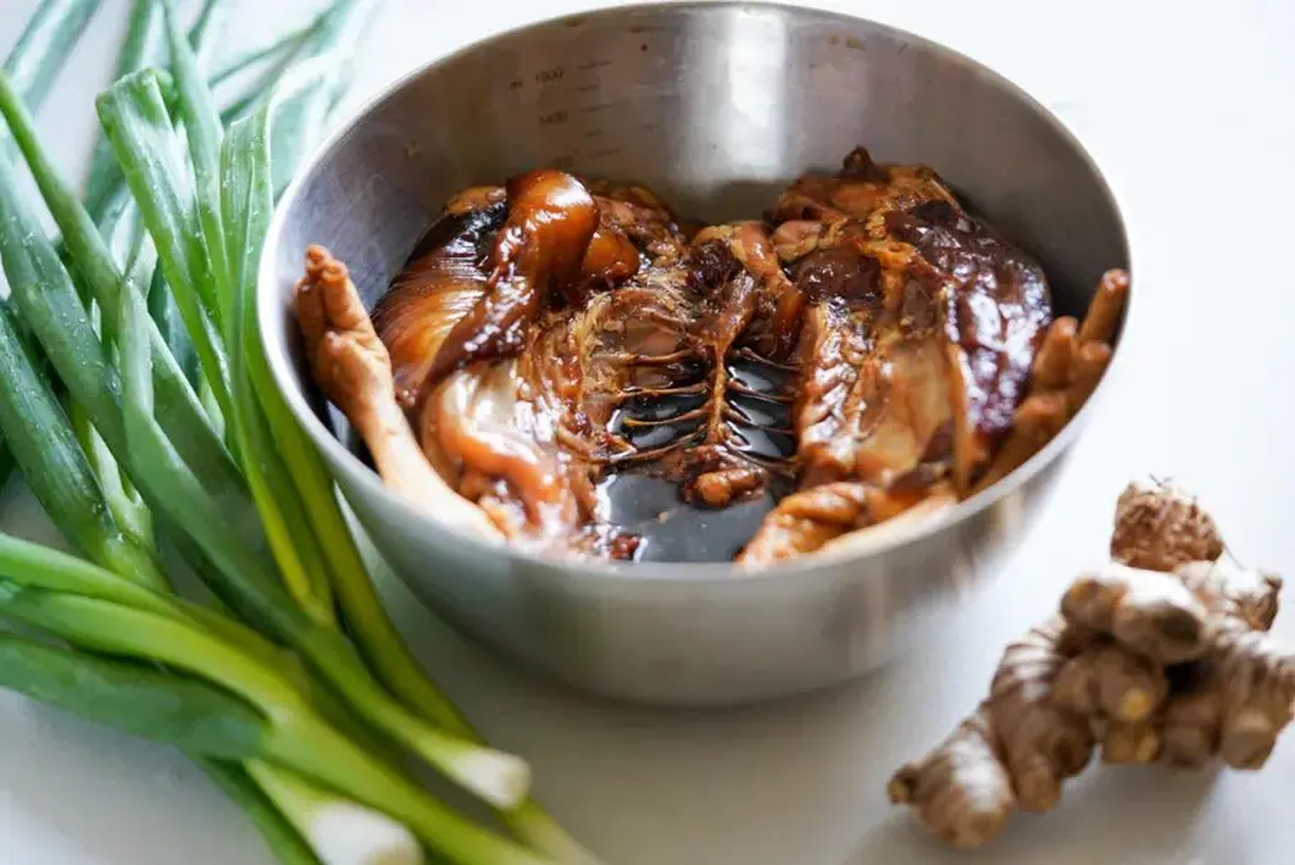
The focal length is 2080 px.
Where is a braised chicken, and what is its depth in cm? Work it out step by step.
Pixel: (701, 361)
Edge pixels: (315, 367), (1110, 350)
Size in pixels = sqrt((1110 - 315)**2 + (367 - 350)**2) = 795 px
Physical size ~ 23.6 cm
Depth = focal length * physical size / size in pixels = 2080 * 23.6 / 795 = 61.7 cm
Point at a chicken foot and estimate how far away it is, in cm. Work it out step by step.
Pixel: (370, 390)
Edge pixels: (307, 252), (479, 537)
Size in pixels = sqrt((479 - 307)**2 + (537 - 252)**2) = 333 px
Physical size ~ 9.4 cm
Depth = focal length * physical size / size in pixels = 2080 * 9.4 / 333 = 58.7 cm
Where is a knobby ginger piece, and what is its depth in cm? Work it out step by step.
Pixel: (1003, 747)
Edge pixels: (937, 834), (1084, 635)
Size in pixels = sqrt((1084 - 937)**2 + (834 - 635)**2) = 247 px
Physical size ~ 6.3 cm
Depth = focal length * physical size / size in pixels = 2080 * 6.3 / 247 = 53.1 cm
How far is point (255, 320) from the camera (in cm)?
58.8
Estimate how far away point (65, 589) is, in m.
0.566
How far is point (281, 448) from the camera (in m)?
0.584
